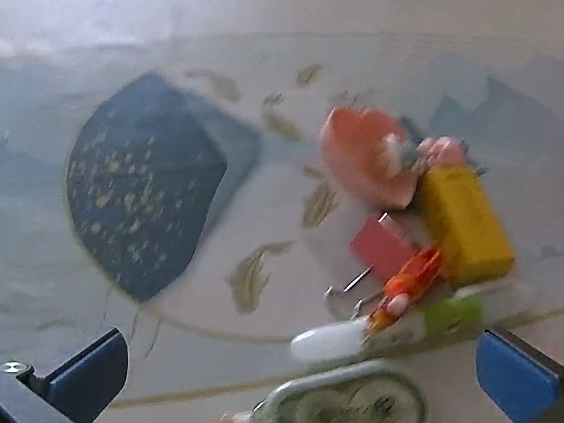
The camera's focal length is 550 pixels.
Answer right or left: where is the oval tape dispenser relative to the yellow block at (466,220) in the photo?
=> Left
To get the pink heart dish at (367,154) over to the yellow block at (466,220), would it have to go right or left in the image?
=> Right
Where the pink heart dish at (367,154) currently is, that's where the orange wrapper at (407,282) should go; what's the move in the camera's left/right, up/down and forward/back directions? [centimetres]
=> Left 1.2 cm, up 6.6 cm, forward 6.5 cm
